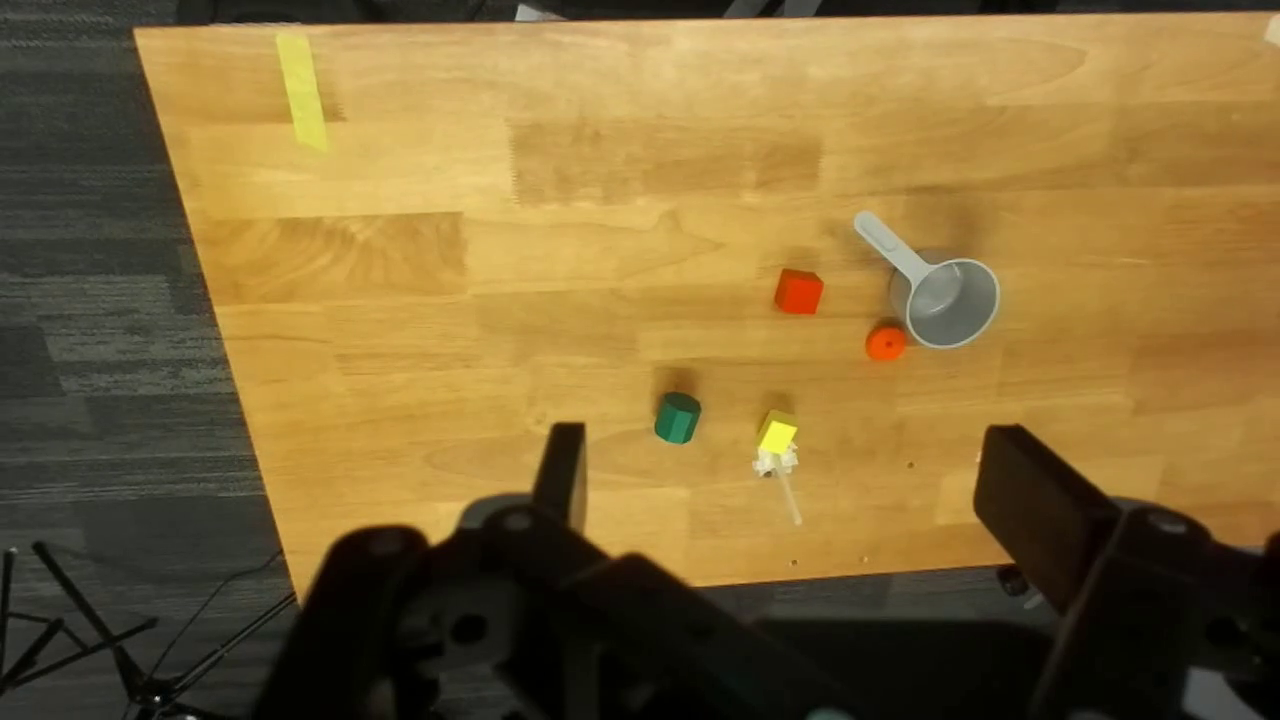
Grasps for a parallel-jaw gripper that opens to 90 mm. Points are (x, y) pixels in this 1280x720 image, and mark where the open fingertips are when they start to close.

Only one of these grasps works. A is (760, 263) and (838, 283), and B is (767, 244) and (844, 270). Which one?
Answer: A

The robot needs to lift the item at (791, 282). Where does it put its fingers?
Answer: [[764, 321], [832, 259]]

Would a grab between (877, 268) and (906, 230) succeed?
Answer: Yes

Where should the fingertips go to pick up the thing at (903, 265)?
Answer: [[875, 267], [903, 226]]

